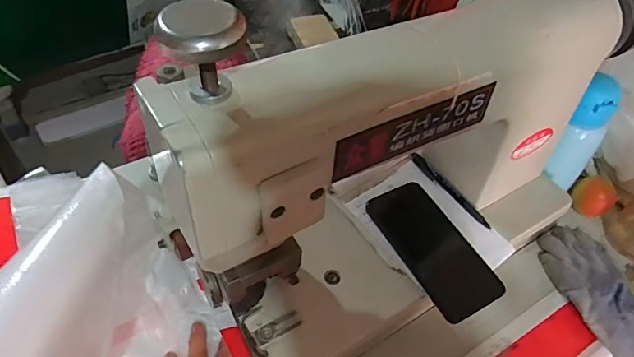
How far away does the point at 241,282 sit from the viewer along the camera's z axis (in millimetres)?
415

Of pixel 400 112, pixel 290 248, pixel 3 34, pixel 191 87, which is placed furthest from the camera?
pixel 3 34

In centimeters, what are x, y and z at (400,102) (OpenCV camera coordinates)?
(6.2, -5.6, 35.1)

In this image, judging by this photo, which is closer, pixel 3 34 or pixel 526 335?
pixel 526 335

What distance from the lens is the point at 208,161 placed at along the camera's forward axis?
0.286 m

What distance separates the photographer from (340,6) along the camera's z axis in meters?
1.510

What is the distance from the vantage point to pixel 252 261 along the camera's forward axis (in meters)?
0.417

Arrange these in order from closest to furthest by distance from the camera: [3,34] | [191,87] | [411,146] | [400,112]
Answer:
[191,87]
[400,112]
[411,146]
[3,34]

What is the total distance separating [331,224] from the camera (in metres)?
0.538

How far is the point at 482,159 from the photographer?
525 millimetres

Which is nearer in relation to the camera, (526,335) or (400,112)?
(400,112)

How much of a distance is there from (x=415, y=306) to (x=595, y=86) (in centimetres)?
33.2

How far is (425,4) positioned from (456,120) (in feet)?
2.363

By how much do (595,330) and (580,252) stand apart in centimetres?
9.7

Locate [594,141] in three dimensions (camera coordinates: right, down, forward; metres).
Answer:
(0.354, -0.048, 0.592)

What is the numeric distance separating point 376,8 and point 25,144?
4.012 ft

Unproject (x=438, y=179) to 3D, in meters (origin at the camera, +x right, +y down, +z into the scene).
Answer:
(0.153, 0.002, 0.587)

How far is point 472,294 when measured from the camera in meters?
0.486

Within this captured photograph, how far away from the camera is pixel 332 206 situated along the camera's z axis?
55.0 cm

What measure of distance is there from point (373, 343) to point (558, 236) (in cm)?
29.4

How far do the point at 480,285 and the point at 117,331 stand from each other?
1.211 ft

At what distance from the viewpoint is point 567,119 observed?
0.551 m

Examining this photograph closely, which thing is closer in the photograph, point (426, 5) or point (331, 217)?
point (331, 217)
